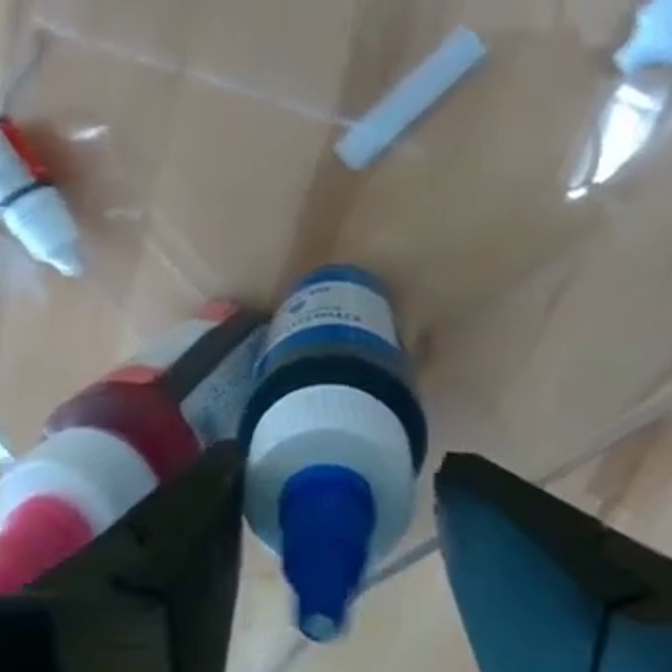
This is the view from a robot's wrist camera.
**Question:** If I stand where the camera is, which way do I move my hand to go from the red-labelled bottle at (129,434) to the blue-labelled bottle at (334,432), right or left?
**Answer:** right

**Question:** Tap the red-labelled bottle at (129,434) on its left side, camera view. Does the red-labelled bottle at (129,434) end up farther or closer, relative to the blue-labelled bottle at (334,432)?
**Answer:** closer

